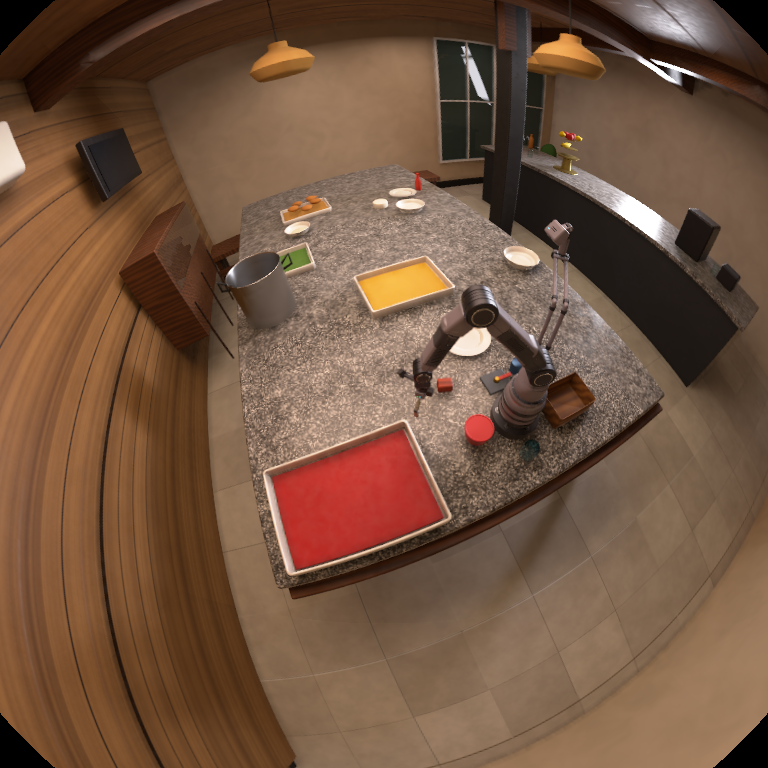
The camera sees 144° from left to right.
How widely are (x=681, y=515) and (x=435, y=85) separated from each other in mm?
6227

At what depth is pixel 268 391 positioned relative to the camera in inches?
54.07

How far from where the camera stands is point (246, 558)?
1761mm

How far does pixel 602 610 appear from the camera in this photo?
1264mm

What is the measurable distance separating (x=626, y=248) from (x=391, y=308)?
2821 mm

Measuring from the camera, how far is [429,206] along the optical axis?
2.302 meters

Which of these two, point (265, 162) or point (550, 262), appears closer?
point (550, 262)

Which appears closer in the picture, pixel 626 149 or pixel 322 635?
pixel 322 635

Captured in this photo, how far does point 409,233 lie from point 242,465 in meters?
2.183

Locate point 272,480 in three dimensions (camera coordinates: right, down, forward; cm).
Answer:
(-44.0, 38.1, 110.7)

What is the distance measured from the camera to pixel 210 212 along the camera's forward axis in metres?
3.716

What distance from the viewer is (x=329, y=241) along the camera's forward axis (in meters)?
2.096

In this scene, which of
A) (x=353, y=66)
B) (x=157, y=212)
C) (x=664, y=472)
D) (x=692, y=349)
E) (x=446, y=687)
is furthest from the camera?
(x=353, y=66)

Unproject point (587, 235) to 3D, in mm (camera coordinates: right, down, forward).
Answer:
(2385, -1740, 2720)

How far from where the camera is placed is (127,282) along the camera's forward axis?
5.117 ft

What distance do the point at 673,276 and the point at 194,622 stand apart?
4.554 meters

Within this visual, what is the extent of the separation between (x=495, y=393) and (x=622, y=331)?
2.507m

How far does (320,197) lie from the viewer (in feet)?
8.861

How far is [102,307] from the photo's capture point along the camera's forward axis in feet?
4.345

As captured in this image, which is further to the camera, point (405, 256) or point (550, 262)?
point (550, 262)

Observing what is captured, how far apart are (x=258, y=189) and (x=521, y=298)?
170.15 inches

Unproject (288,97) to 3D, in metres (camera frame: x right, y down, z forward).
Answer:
(-1.337, -4.011, 2.773)

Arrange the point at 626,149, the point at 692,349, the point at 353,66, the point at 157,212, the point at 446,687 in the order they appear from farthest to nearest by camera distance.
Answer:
the point at 626,149, the point at 353,66, the point at 157,212, the point at 692,349, the point at 446,687
